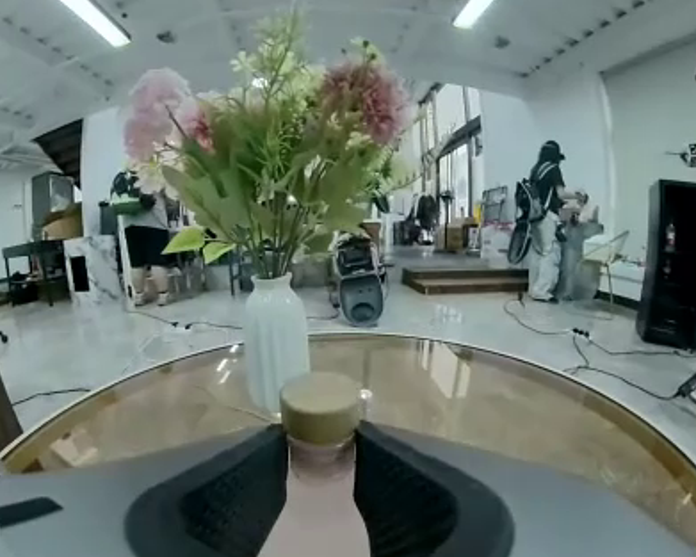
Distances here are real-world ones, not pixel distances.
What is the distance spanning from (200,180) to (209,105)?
2.25 inches

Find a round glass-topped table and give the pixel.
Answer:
(559, 431)

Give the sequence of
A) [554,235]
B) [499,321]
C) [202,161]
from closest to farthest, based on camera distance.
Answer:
[202,161] → [499,321] → [554,235]

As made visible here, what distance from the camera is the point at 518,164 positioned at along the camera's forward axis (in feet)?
11.283

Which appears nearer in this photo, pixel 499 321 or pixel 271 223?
pixel 271 223

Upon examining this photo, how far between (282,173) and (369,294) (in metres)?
1.766

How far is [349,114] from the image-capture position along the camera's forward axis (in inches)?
6.84

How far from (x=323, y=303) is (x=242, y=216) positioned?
2.226m

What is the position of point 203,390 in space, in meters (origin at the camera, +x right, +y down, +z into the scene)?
(-0.190, 0.149, 0.309)

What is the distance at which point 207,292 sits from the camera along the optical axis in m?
2.882

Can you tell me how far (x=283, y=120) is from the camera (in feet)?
0.558

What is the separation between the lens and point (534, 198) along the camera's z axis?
88.55 inches

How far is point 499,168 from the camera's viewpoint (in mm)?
3799

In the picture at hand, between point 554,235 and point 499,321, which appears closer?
point 499,321

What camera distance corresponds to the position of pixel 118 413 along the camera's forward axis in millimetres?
230

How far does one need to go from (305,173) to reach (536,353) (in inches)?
63.53

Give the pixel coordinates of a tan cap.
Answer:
[324, 406]

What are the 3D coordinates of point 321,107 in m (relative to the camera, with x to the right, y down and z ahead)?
(-0.017, -0.118, 0.169)

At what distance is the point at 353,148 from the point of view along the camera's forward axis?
19.0cm
